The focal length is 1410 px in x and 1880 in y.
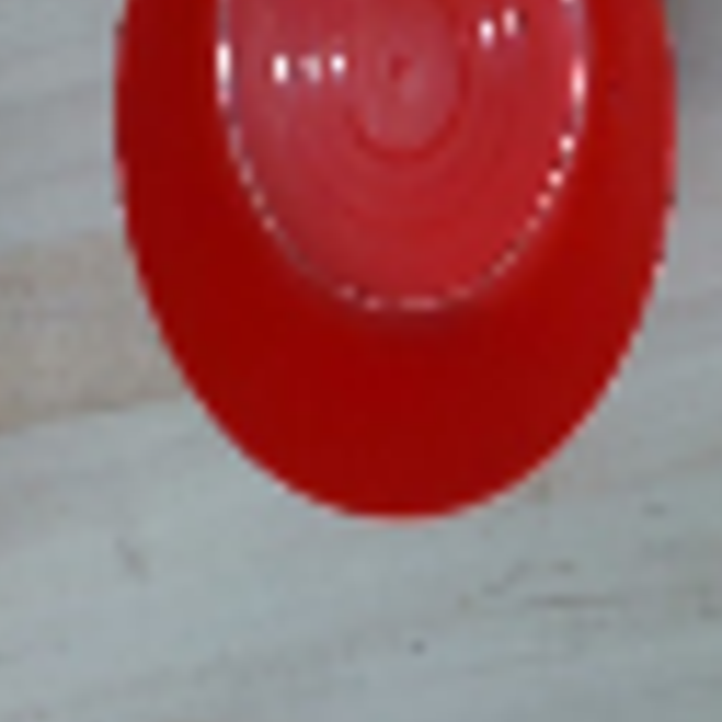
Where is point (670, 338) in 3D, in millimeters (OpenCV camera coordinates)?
(79, -4, 361)

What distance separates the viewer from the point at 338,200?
1.156 ft

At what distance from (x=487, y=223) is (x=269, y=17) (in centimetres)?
6.4

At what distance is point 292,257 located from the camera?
0.357m

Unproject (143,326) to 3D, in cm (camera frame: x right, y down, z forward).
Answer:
(-5.7, -0.7, 37.4)

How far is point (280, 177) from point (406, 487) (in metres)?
0.066

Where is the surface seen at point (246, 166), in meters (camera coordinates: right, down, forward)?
(-0.028, -0.035, 0.350)

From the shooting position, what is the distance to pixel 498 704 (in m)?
0.397

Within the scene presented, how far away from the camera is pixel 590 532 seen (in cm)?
37.8

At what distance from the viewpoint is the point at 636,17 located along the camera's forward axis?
1.055ft

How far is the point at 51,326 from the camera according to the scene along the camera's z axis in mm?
374

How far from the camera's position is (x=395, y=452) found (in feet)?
1.115

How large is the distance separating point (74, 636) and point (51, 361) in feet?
0.200

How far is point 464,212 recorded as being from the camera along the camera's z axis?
351mm

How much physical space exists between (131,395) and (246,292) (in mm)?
47

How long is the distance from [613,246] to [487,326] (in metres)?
0.037

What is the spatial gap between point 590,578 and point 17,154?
0.559 ft

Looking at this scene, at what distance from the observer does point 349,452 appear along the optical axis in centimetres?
34.0
